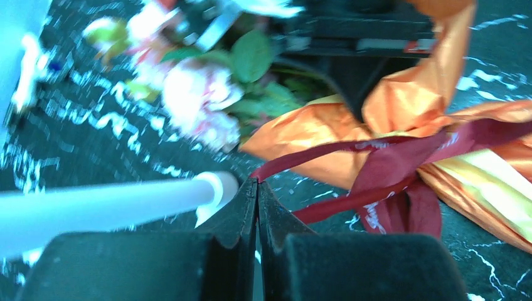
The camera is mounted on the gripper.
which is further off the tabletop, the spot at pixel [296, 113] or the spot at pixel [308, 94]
spot at pixel [296, 113]
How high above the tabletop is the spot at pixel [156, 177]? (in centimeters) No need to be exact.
0
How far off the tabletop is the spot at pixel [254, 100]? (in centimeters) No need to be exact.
6
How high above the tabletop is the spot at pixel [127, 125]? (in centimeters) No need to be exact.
0
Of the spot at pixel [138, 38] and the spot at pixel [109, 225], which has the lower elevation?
spot at pixel [138, 38]
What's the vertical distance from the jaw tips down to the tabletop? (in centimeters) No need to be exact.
13
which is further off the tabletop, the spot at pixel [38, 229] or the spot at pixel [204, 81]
spot at pixel [38, 229]
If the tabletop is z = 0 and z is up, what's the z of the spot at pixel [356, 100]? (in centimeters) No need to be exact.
5
